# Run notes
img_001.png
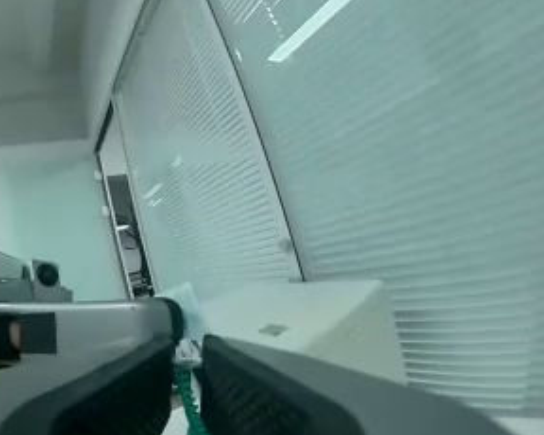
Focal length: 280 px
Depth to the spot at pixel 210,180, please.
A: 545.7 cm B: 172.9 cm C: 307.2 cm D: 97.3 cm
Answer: D
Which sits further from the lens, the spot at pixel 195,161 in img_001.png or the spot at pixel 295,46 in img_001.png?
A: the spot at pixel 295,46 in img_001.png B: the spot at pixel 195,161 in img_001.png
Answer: B
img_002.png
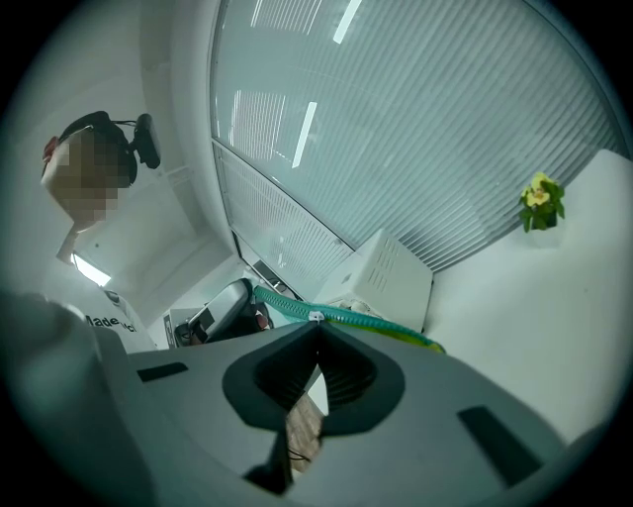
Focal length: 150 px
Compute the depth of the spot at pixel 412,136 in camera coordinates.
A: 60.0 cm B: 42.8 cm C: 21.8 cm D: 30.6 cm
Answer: D
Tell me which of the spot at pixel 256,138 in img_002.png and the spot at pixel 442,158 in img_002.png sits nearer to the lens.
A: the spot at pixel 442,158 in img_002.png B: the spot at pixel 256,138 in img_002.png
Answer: A
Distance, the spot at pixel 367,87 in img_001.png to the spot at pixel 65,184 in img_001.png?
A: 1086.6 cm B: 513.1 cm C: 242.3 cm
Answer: C
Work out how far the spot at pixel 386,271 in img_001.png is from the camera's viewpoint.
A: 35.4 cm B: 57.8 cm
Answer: B
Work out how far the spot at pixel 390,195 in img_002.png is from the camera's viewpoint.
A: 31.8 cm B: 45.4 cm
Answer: B
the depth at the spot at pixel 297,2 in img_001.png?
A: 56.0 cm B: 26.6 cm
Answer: A
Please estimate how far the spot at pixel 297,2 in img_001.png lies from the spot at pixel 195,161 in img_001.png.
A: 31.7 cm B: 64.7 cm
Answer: B
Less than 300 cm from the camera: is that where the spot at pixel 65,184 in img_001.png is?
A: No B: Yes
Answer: B
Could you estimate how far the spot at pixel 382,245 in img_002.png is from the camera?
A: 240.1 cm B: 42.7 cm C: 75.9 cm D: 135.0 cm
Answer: B
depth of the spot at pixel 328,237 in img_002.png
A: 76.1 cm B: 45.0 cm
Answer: A
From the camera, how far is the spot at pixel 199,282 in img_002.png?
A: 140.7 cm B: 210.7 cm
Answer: B
